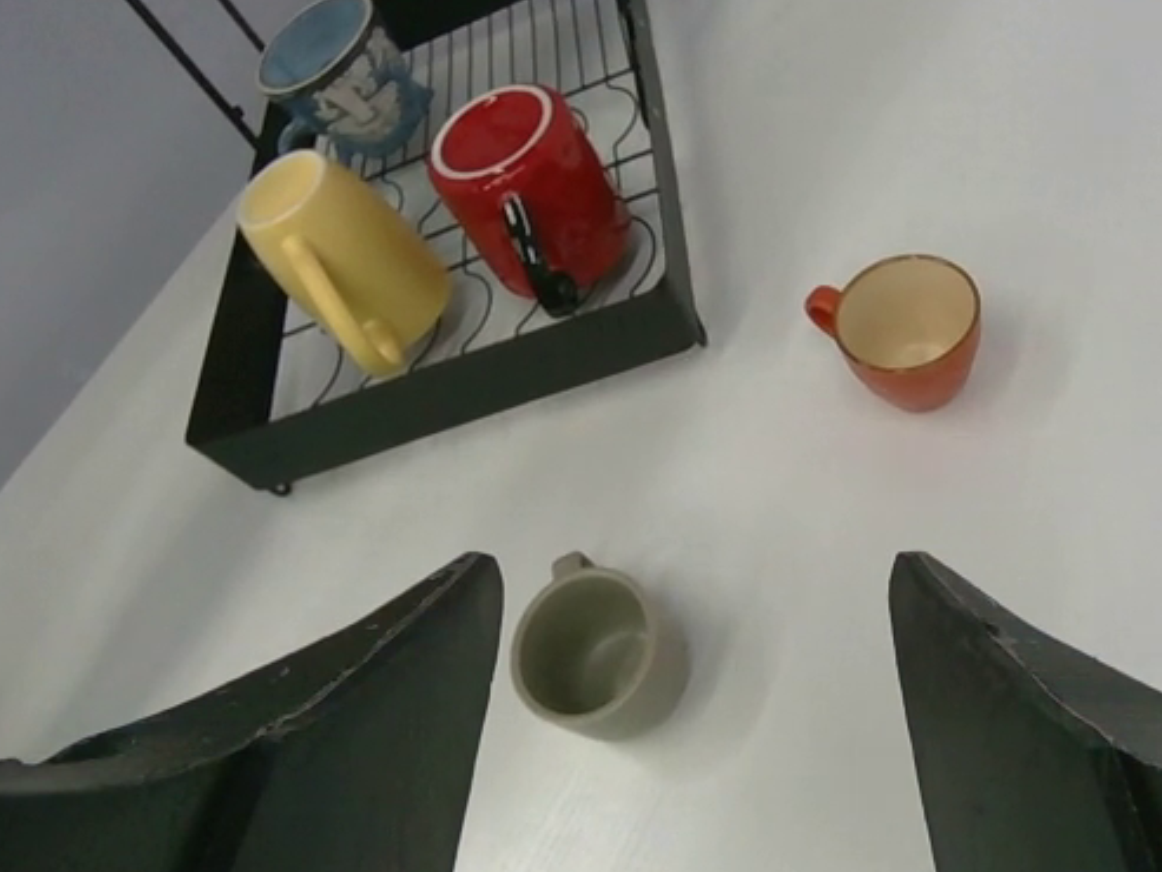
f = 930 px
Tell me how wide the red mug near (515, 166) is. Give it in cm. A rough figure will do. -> 8 cm.
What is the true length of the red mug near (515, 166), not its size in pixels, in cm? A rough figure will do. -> 12 cm.
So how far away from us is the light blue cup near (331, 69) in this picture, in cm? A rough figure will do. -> 58 cm.
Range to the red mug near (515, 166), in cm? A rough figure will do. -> 46 cm.
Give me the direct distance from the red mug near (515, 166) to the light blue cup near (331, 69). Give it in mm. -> 212 mm.
